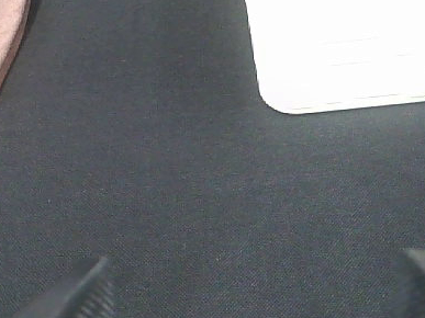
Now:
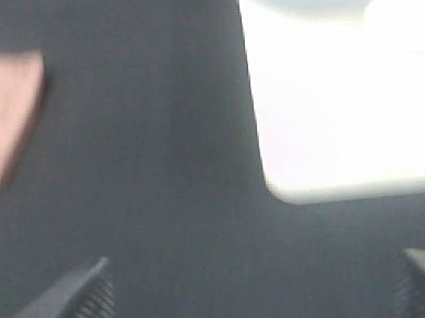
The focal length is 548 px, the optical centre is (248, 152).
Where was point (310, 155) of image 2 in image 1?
[306, 66]
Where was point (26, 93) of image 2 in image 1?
[12, 13]
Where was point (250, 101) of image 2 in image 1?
[245, 20]
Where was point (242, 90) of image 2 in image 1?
[236, 10]
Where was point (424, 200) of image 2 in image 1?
[423, 115]
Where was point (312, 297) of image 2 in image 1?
[308, 209]
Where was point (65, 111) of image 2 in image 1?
[52, 32]
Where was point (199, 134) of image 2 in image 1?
[192, 53]
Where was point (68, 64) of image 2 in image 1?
out of view
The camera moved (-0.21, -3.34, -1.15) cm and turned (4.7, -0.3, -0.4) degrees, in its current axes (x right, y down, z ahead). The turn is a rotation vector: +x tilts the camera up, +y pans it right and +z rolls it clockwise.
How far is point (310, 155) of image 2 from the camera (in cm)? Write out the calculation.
Match in image 1: (306, 66)
Lens distortion: small
With the camera's turn undone = (306, 66) rotated by (-4.7, 0.3, 0.4) degrees = (309, 112)
Parallax in y = 112 - 155 = -43 px
Pixels from centre = 112 - 152 = -40 px
Depth = (focal length * move down - pixels from centre * move ahead) / parallax = (548 * (-3.34) - (-40) * (-1.15)) / (-43) = (-1830.32 - 46) / (-43) = -1876.32 / (-43) = 43.6 cm
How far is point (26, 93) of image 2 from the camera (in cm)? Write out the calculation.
Match in image 1: (12, 13)
Lens distortion: small
With the camera's turn undone = (12, 13) rotated by (-4.7, 0.3, 0.4) degrees = (20, 59)
Parallax in y = 59 - 93 = -34 px
Pixels from centre = 59 - 152 = -93 px
Depth = (focal length * move down - pixels from centre * move ahead) / parallax = (548 * (-3.34) - (-93) * (-1.15)) / (-34) = (-1830.32 - 106.95) / (-34) = -1937.27 / (-34) = 57.0 cm
